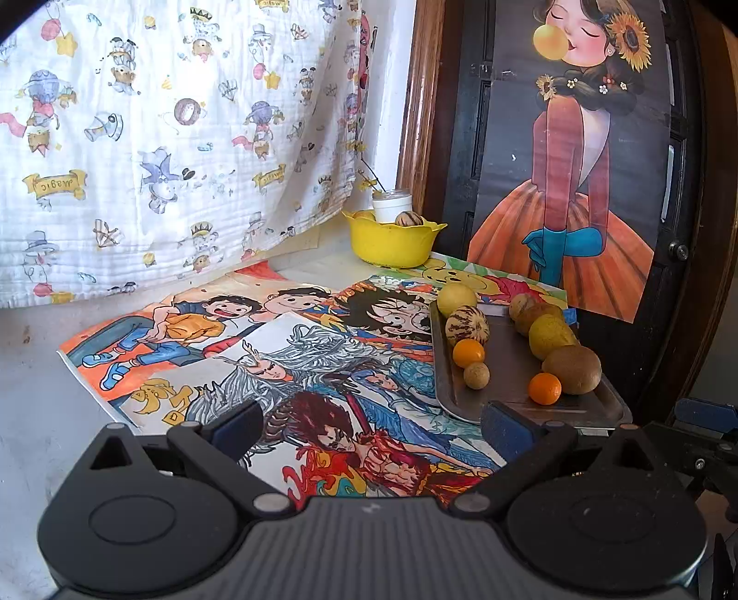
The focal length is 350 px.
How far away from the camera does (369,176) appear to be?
70.4 centimetres

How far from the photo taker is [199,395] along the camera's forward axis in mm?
238

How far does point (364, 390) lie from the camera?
28.1 cm

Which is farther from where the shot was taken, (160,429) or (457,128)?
(457,128)

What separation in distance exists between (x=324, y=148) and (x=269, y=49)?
0.239 meters

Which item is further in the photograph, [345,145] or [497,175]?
[497,175]

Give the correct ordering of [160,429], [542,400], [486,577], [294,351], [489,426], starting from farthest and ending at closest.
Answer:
1. [294,351]
2. [542,400]
3. [160,429]
4. [489,426]
5. [486,577]

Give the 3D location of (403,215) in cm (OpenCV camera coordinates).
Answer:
(6.0, -19.4, 61.8)

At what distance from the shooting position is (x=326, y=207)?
2.094 feet

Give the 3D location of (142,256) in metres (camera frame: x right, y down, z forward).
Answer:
(-0.250, -0.068, 0.308)

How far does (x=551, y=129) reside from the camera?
77.8 cm

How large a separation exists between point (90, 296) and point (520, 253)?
101.8 centimetres

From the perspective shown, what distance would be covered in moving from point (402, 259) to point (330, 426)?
0.490m

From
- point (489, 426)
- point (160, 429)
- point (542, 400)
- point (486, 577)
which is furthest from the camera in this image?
point (542, 400)

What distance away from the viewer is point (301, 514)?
5.4 centimetres

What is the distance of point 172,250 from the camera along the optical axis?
1.123 ft

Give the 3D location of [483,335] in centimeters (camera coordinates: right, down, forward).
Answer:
(12.6, 1.9, 37.2)

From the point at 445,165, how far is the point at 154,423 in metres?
0.985

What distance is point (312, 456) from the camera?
19.9 centimetres

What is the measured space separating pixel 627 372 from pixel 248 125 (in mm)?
1233

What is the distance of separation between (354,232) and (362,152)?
22.5 cm

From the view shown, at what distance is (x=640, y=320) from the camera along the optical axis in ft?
2.752

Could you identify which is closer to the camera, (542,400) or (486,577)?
(486,577)
